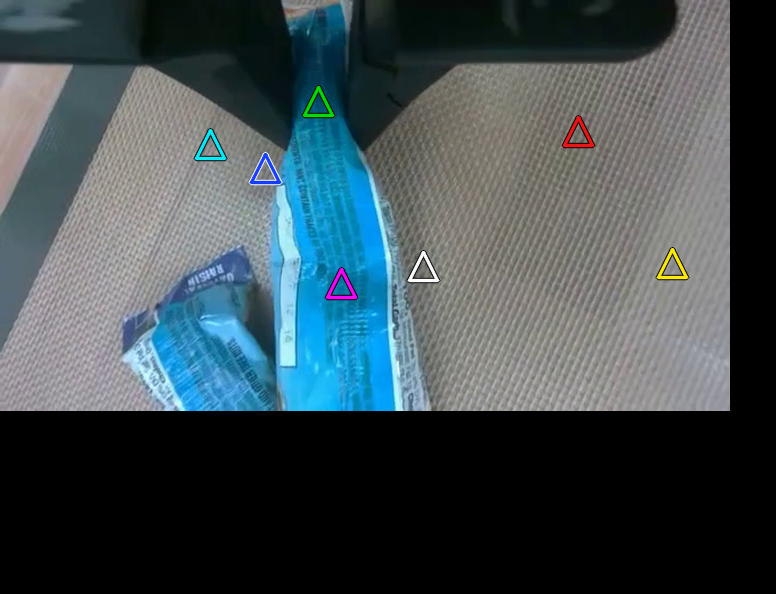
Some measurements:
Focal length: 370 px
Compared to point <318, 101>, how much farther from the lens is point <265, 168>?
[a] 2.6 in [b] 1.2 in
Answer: [b] 1.2 in
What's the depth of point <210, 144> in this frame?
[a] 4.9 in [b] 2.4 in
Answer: [a] 4.9 in
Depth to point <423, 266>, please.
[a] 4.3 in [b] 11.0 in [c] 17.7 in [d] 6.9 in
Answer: [a] 4.3 in
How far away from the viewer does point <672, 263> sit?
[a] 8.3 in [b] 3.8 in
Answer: [b] 3.8 in
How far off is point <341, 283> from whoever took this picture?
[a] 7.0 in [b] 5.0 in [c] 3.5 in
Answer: [c] 3.5 in
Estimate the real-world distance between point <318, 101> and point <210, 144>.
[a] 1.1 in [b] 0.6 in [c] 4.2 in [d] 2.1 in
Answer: [d] 2.1 in
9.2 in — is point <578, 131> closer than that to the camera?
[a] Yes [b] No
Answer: [a] Yes
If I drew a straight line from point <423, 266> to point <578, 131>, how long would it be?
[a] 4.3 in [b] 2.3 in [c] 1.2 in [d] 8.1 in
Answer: [b] 2.3 in
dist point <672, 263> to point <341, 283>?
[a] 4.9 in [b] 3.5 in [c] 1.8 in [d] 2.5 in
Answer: [b] 3.5 in
